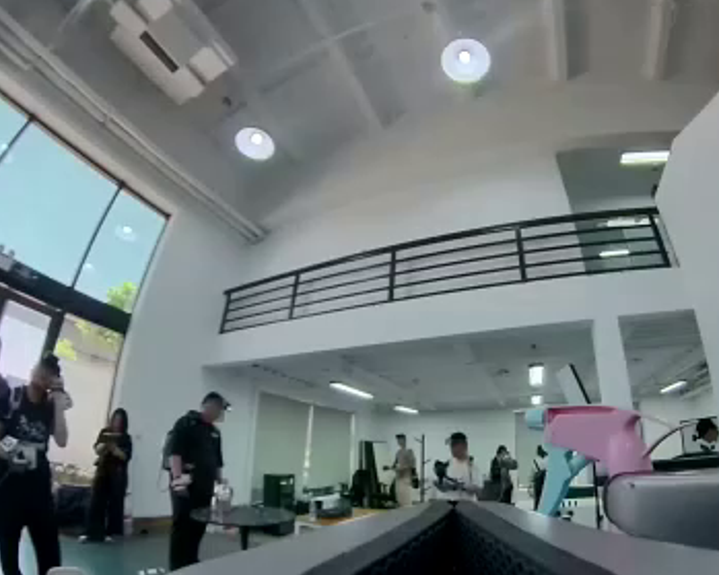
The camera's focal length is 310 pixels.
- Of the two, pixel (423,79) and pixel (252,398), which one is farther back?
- Pixel (252,398) lies farther out.
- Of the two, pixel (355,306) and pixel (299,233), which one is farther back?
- Pixel (299,233) lies farther out.
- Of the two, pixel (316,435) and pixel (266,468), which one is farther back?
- Pixel (316,435) lies farther out.
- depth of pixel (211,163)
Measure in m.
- Maybe 4.26m.
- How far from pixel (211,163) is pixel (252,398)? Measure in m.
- They're about 3.22m apart.
